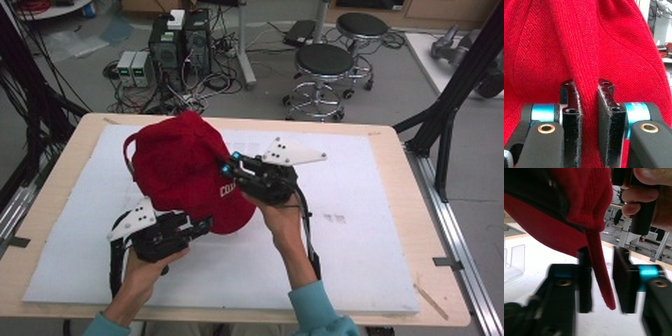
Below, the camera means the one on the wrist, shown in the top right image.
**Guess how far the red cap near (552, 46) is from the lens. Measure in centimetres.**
11 centimetres

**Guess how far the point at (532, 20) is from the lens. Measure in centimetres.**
10 centimetres

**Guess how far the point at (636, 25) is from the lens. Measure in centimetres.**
13 centimetres

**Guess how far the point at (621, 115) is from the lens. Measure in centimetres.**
8 centimetres

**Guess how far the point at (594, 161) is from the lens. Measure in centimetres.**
9 centimetres

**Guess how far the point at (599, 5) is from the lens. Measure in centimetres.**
12 centimetres

